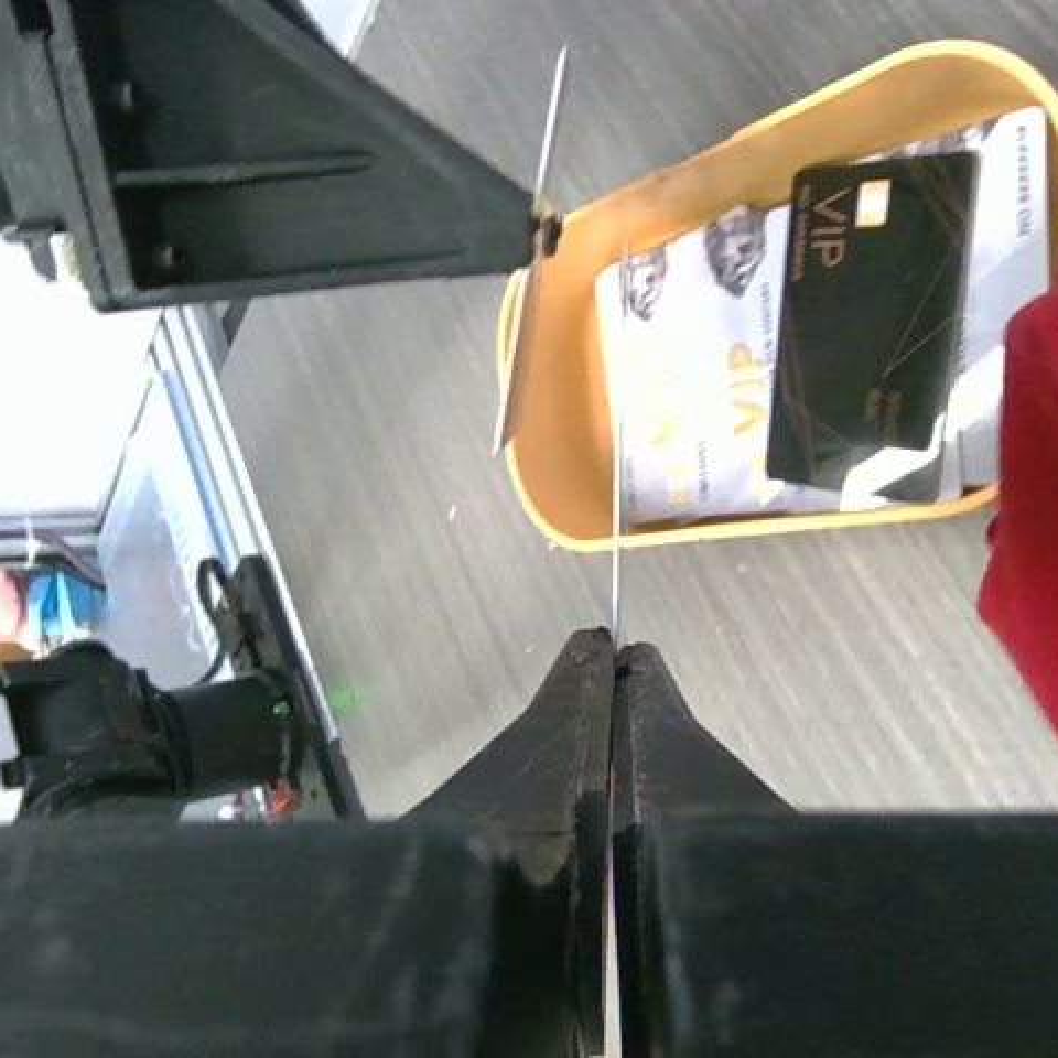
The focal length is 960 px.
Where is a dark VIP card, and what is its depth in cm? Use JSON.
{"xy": [876, 210], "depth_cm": 24.2}
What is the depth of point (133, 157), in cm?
17.9
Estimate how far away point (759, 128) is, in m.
0.233
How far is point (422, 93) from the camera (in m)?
0.416
